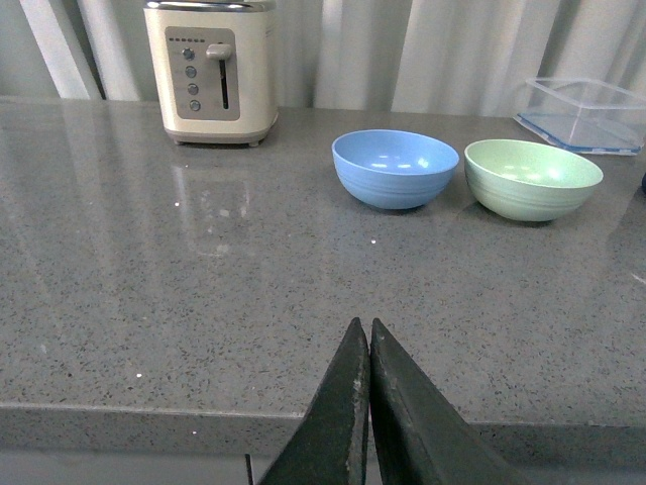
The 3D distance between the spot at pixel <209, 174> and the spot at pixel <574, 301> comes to 41 centimeters.
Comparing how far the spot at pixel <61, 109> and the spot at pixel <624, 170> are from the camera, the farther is the spot at pixel <61, 109>.
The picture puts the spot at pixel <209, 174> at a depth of 50 centimeters.
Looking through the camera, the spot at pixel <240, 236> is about 38 centimeters away.
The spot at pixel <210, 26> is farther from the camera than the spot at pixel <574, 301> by 17 centimeters.
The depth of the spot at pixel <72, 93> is 78 centimeters.
